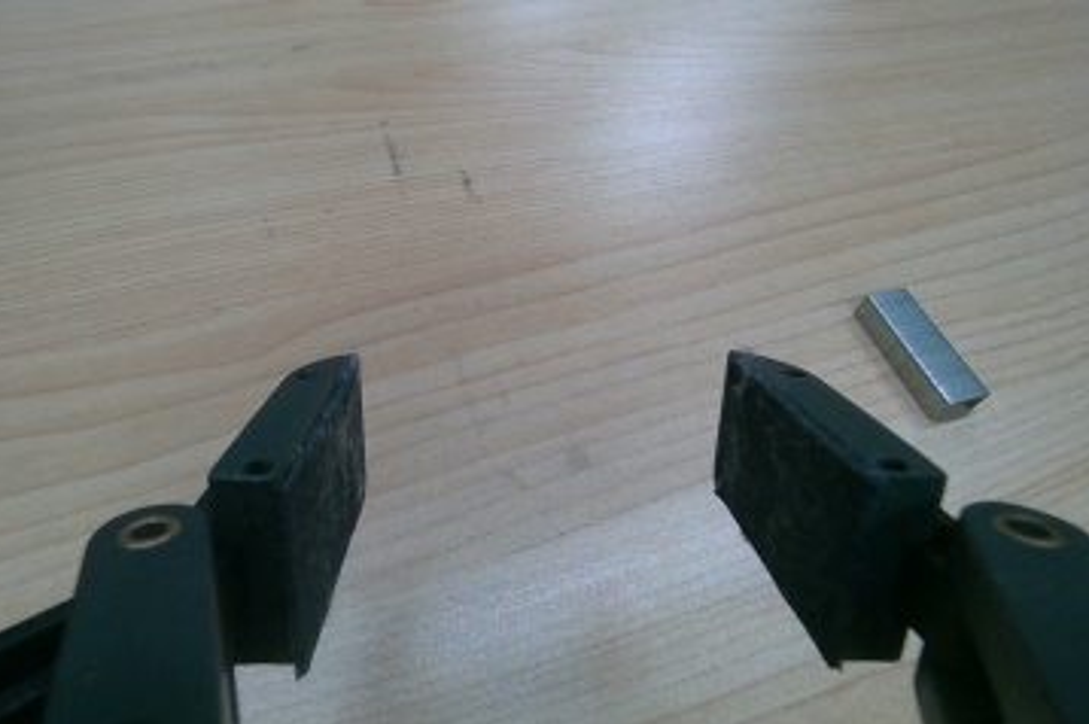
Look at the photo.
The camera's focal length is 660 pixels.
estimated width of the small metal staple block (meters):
0.015
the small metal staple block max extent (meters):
0.037
